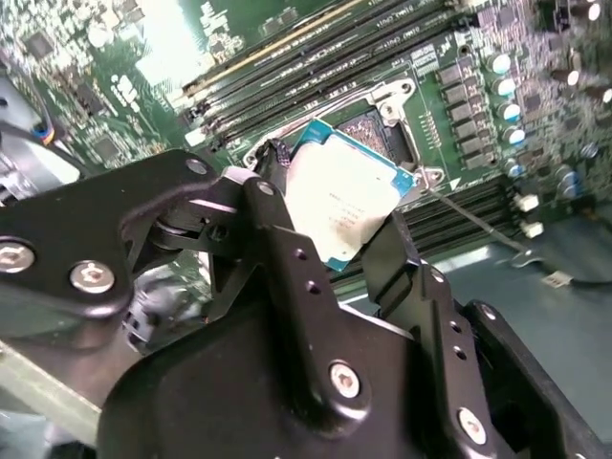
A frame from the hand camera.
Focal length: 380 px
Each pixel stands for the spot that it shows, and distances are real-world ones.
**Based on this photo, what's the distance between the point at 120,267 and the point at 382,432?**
The distance is about 5.5 cm.

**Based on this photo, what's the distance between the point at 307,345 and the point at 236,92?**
The distance is about 16.5 cm.

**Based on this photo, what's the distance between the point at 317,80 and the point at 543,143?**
The distance is about 13.2 cm.

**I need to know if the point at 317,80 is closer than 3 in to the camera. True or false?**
False.

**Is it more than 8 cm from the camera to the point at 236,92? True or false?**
True.

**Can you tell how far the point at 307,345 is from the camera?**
The point at 307,345 sits about 6.7 cm away.

